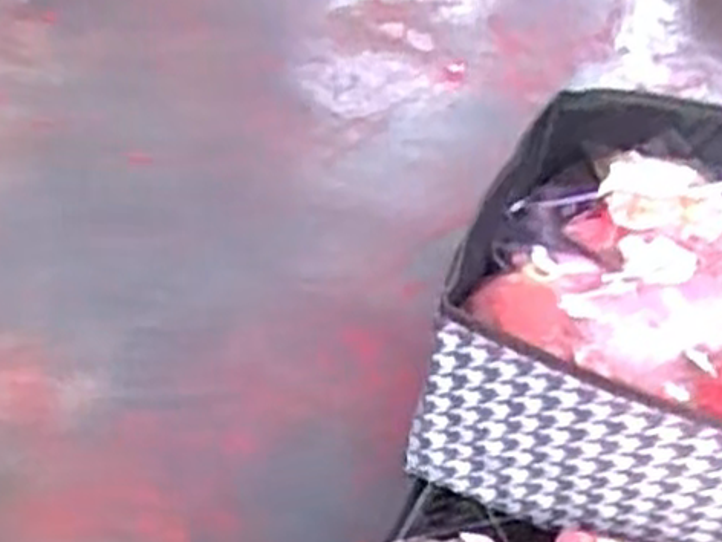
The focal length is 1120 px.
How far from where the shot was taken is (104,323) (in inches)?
51.69

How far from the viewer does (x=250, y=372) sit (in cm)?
119.9

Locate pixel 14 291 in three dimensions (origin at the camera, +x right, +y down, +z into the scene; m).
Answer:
(-0.427, 0.026, 1.354)

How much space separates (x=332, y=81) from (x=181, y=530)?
0.875 meters

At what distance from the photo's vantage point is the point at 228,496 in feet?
3.432

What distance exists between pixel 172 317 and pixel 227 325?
6.8 centimetres

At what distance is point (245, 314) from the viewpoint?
130.6 cm

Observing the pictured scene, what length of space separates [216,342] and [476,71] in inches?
25.09

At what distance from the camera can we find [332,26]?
1.925 meters

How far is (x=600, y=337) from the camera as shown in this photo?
2.287 ft

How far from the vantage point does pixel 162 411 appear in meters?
1.134

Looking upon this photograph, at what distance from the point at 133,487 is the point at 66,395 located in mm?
149

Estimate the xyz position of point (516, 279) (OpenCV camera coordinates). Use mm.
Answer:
(101, 7, 746)

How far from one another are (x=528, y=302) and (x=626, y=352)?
0.070 meters

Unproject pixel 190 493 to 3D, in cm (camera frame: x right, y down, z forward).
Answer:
(-16.6, 21.5, 105.9)

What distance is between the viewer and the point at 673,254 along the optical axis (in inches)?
30.06

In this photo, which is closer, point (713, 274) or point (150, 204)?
point (713, 274)

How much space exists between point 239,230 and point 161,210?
0.102 meters

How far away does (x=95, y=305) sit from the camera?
1332 mm

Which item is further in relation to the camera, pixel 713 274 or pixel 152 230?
pixel 152 230
